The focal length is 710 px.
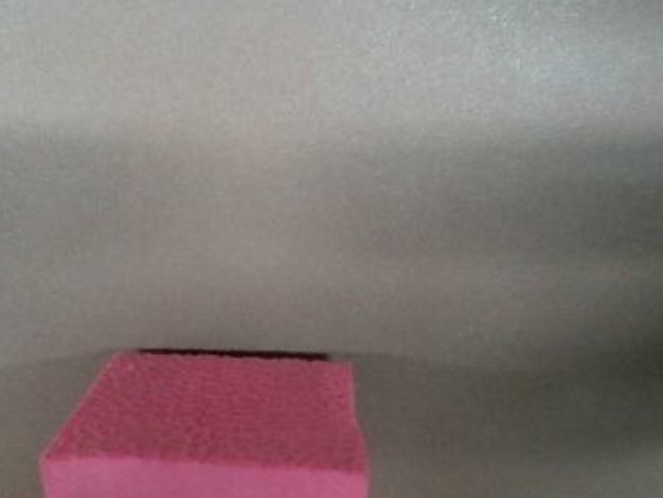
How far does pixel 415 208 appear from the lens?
0.596ft

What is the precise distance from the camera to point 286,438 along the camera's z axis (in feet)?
0.42

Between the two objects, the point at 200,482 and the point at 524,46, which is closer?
the point at 200,482

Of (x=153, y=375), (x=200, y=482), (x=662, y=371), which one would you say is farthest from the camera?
(x=662, y=371)

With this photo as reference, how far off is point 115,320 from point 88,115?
52 mm

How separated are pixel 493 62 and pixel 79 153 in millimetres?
103

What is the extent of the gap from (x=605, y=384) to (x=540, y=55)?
0.09 meters

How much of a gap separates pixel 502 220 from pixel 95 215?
0.10 meters

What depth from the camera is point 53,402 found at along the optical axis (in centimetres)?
18.0

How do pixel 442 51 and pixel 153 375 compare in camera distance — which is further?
pixel 442 51

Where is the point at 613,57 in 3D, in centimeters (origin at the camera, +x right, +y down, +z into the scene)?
(6.7, -4.6, 18.1)

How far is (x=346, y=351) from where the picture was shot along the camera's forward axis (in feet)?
0.61

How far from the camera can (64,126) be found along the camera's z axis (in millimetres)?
167

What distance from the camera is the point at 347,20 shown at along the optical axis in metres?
0.17

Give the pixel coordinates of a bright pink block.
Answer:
(209, 433)

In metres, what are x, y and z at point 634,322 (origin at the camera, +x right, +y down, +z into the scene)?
(0.080, 0.020, 0.195)

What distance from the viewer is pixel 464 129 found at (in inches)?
7.06

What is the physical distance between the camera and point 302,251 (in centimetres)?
18.0
